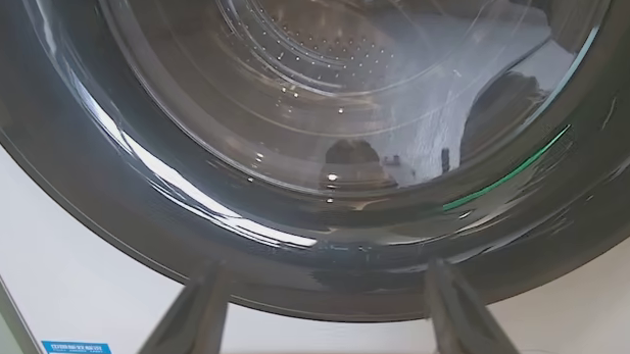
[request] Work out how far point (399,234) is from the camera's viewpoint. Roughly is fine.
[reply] It's about 37 cm away.
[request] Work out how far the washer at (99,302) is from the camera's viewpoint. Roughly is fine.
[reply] It's about 47 cm away.
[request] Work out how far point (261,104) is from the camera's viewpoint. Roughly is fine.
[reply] It's about 37 cm away.
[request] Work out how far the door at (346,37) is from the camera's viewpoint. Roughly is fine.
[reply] It's about 34 cm away.
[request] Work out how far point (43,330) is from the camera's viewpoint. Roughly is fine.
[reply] It's about 49 cm away.
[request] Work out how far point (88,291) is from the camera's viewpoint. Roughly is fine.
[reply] It's about 46 cm away.
